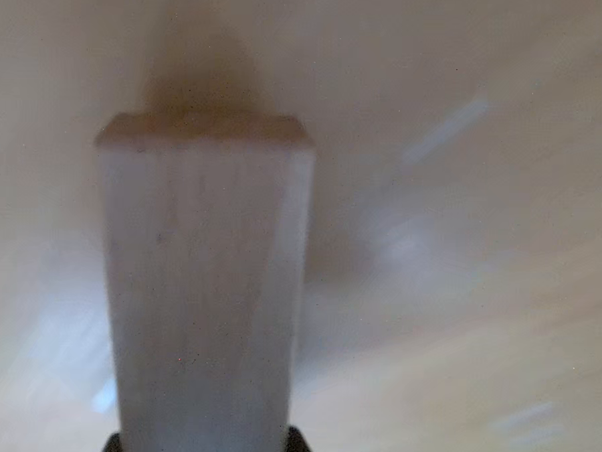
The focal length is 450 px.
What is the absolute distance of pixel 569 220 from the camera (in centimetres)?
10.6

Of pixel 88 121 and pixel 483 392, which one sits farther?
pixel 483 392

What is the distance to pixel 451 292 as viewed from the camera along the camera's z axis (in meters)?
0.11

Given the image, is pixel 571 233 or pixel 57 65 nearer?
pixel 57 65

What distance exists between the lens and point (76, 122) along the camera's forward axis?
0.07 m

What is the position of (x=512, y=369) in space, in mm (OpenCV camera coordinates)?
(46, 30, 120)

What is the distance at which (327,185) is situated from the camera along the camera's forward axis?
0.09m

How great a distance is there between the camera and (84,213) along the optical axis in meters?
0.08

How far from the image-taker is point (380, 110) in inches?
3.44

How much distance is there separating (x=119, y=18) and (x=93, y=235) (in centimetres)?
3.9

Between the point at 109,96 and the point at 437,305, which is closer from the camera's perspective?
the point at 109,96

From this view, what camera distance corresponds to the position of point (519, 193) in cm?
10.1

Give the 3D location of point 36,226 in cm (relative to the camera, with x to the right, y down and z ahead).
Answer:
(-5.3, 0.0, 8.1)

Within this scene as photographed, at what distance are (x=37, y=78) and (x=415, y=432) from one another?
0.376 feet

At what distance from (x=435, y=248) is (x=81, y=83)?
7.6 centimetres

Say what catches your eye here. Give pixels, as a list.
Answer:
- plain wooden block (203, 288)

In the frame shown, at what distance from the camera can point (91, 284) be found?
89 millimetres

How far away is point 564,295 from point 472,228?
1.08 inches
